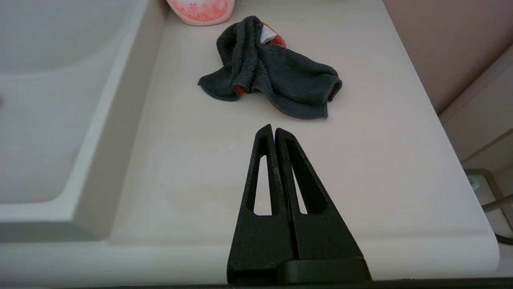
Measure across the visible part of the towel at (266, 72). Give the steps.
Physical size ≈ 16.6 cm
Edge pixels: (217, 49), (329, 101)
Apparent size = √((329 - 217)² + (101 - 49)²) = 123 px
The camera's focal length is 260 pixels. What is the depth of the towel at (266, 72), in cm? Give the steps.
Depth = focal length × physical size / apparent size = 260 × 16.6 / 123 = 35.1 cm
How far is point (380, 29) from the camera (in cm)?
40.8
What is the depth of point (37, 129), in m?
0.37
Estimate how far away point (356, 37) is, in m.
0.40
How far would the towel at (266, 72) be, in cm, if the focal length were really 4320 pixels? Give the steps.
Depth = focal length × physical size / apparent size = 4320 × 16.6 / 123 = 583.0 cm
